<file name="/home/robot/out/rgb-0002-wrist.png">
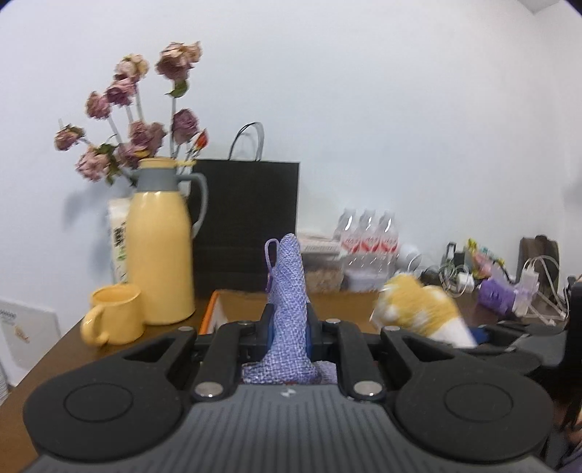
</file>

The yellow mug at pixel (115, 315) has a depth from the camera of 0.368m.
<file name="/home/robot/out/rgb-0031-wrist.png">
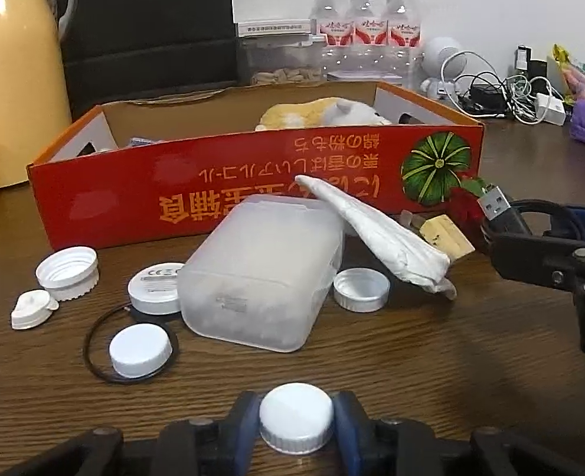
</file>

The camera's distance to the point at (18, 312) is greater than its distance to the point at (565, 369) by 0.037m.
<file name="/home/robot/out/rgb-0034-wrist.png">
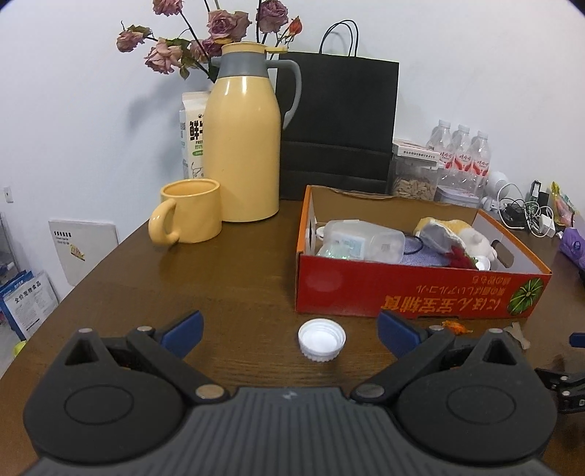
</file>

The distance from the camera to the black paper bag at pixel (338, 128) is 0.529m.
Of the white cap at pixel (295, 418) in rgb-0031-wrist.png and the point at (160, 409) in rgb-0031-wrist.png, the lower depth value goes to the white cap at pixel (295, 418) in rgb-0031-wrist.png.
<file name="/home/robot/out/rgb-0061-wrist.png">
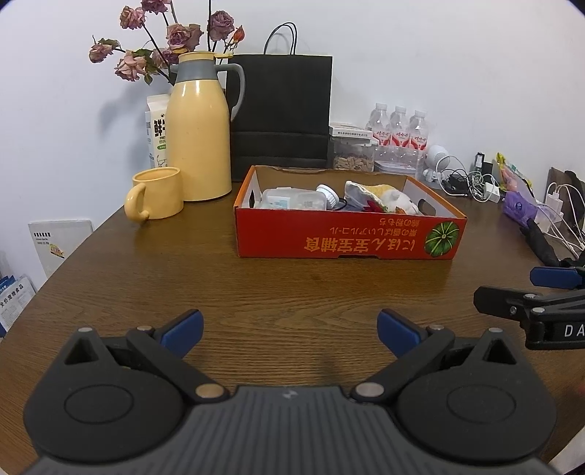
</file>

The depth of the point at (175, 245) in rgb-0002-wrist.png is 0.471m.
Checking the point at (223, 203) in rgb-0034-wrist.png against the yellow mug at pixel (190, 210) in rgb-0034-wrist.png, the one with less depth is the yellow mug at pixel (190, 210) in rgb-0034-wrist.png.
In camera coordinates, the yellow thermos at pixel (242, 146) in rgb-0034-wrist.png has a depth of 0.413m.
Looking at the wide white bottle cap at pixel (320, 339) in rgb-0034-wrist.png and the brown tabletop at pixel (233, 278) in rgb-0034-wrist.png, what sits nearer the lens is the wide white bottle cap.
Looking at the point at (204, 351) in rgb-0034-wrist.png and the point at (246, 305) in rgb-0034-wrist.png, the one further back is the point at (246, 305) in rgb-0034-wrist.png.
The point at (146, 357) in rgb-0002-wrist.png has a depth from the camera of 0.076m.
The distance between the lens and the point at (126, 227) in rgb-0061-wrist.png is 0.432m.
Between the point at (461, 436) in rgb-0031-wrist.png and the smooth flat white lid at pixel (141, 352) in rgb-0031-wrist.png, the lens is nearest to the point at (461, 436) in rgb-0031-wrist.png.
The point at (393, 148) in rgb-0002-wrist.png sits 0.752m from the camera.
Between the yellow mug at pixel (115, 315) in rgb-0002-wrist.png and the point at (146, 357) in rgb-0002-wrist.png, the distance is 0.386m.
